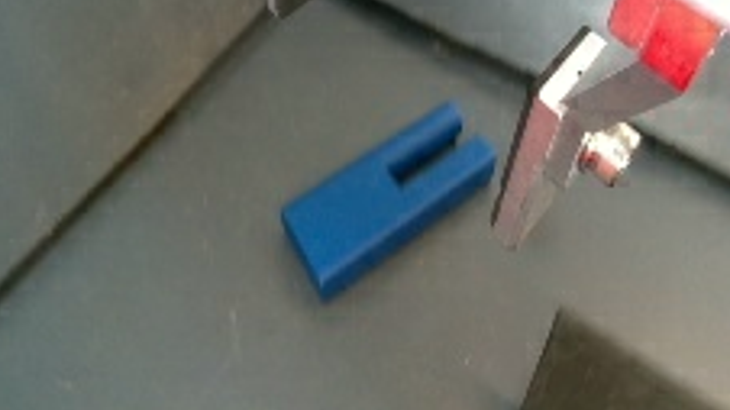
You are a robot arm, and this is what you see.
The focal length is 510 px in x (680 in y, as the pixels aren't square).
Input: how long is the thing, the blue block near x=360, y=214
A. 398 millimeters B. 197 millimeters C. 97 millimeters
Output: C
